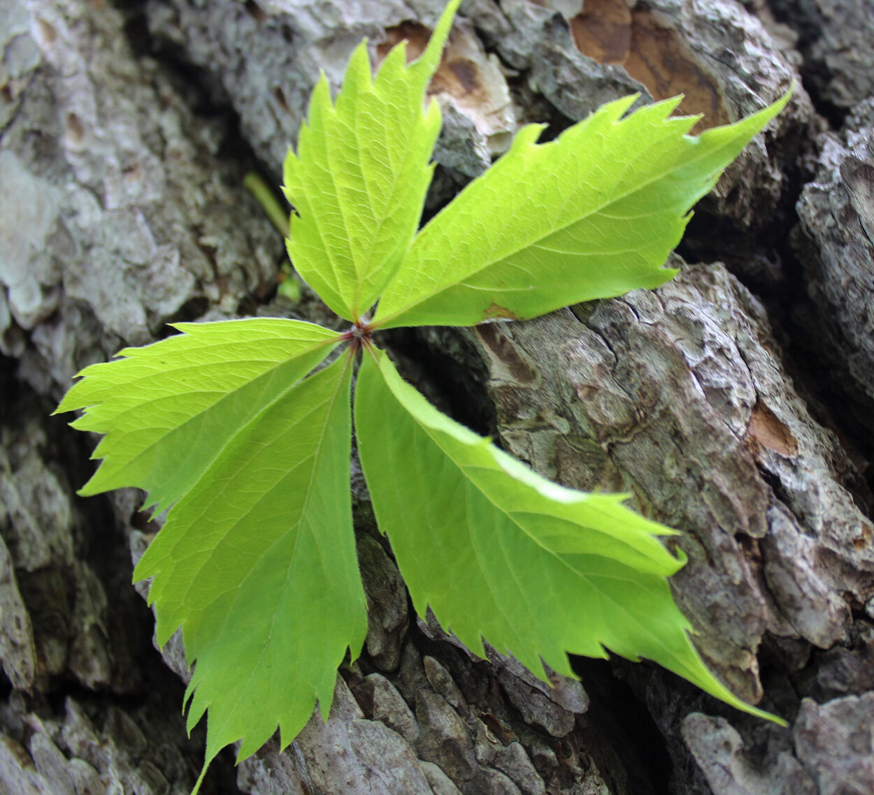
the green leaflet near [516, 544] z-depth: 12.3 centimeters
